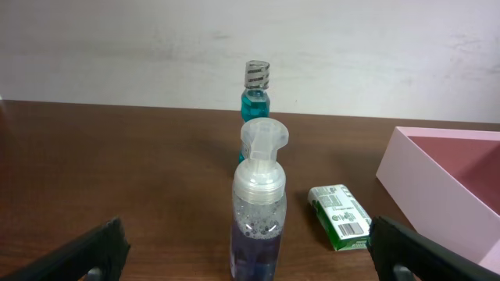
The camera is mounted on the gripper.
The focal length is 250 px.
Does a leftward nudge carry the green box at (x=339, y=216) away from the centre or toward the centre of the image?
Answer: toward the centre
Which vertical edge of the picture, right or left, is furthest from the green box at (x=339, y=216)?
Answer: left
